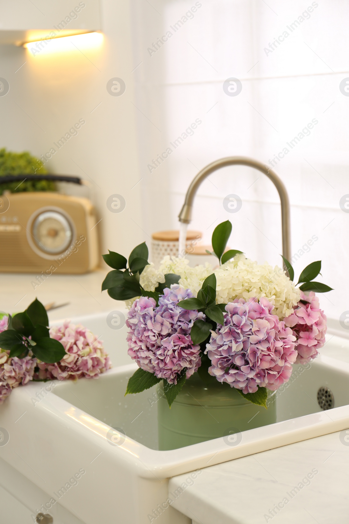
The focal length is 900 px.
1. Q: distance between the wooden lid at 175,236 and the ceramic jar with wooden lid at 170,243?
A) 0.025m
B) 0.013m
A) 0.025m
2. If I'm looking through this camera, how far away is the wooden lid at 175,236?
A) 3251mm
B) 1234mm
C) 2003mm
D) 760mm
C) 2003mm
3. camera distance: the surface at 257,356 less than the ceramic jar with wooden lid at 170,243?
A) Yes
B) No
A) Yes
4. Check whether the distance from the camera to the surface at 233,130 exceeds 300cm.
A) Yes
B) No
B) No
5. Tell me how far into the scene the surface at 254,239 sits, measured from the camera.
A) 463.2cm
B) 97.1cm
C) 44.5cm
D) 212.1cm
D) 212.1cm
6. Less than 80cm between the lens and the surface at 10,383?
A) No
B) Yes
A) No
